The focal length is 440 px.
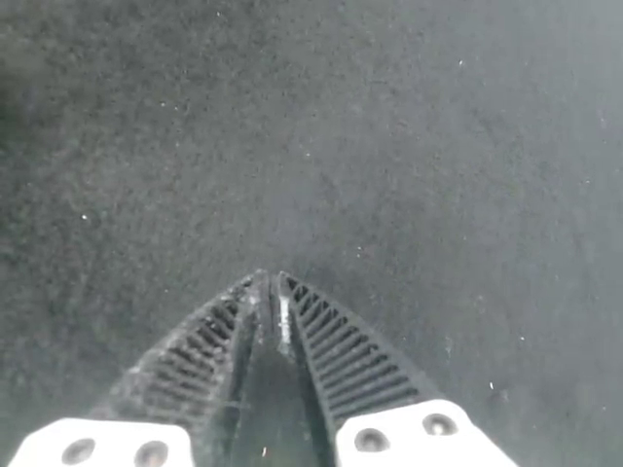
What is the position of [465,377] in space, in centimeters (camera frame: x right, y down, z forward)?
(5.8, 5.4, 16.0)

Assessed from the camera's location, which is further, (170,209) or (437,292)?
(437,292)

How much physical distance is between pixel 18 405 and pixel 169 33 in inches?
4.55

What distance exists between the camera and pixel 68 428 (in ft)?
0.24

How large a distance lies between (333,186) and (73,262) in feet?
0.28

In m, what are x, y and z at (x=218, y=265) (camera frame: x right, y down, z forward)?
(-0.026, 0.012, 0.135)

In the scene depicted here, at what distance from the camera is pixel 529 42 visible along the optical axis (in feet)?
0.70

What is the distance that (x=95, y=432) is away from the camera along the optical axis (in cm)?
7.2

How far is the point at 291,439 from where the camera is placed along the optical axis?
12.8 cm

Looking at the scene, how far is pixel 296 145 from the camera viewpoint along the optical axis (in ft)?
0.51

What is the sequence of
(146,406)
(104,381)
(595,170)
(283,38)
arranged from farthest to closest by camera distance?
(595,170) > (283,38) > (104,381) > (146,406)

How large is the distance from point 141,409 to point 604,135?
23.6 centimetres

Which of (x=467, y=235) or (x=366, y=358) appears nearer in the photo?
(x=366, y=358)

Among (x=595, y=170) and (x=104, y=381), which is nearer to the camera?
(x=104, y=381)

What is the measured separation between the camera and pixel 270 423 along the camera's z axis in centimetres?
12.8

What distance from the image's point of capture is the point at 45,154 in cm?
12.3

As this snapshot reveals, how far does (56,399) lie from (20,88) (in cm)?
8.5

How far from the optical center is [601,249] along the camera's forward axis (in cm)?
19.9

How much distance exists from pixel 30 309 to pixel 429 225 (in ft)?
0.43

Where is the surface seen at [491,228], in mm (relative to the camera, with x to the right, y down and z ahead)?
(75, 1, 179)

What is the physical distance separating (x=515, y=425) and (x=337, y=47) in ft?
0.51

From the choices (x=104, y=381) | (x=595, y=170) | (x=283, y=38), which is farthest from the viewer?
(x=595, y=170)

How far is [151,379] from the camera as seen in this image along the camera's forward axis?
0.09 meters
